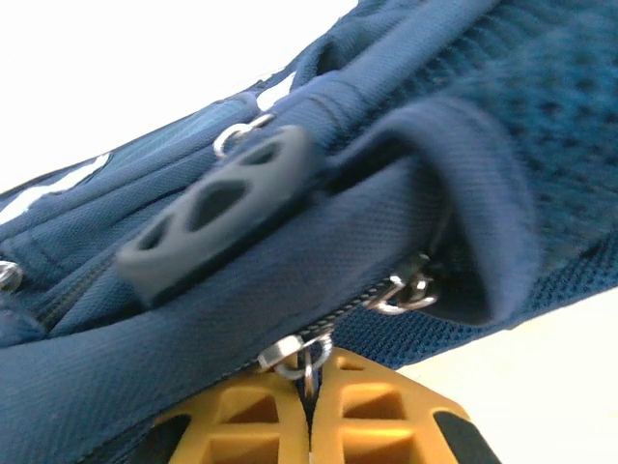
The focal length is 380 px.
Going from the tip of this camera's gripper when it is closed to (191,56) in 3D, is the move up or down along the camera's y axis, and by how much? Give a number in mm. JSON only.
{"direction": "up", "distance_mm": 265}

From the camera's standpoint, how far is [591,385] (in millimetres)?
205

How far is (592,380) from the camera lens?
20.7cm

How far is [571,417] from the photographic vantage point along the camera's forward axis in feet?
0.641

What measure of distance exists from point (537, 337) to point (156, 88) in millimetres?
504

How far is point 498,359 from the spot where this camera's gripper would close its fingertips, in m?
0.173

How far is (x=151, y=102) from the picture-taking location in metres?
0.483

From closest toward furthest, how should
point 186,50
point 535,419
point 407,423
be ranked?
point 407,423 → point 535,419 → point 186,50

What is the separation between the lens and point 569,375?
0.209 metres

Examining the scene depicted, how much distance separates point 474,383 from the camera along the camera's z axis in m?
0.210

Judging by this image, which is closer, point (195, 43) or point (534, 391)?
point (534, 391)

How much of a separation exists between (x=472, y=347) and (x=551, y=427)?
52 mm

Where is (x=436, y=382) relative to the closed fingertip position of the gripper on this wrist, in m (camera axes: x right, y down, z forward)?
(0.074, 0.053, 0.119)

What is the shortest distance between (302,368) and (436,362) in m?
0.172

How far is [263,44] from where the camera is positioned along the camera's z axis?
1.791 ft

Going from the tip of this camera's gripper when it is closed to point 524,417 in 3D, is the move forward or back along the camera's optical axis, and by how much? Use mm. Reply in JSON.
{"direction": "forward", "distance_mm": 103}

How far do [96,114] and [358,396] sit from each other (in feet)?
1.716

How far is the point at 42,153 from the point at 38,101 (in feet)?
0.244

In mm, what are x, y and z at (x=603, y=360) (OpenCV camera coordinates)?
(171, 75, 213)

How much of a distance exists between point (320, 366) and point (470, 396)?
0.549 ft

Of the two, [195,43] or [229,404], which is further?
[195,43]

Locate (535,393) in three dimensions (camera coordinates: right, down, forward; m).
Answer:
(0.126, 0.090, 0.204)

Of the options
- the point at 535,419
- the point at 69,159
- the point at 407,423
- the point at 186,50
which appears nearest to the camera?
the point at 407,423

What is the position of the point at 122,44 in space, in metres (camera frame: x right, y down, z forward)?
(-0.219, -0.221, 0.446)

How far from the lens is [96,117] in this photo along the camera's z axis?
47.5cm

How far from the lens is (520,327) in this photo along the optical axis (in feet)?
0.755

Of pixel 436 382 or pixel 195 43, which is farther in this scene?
pixel 195 43
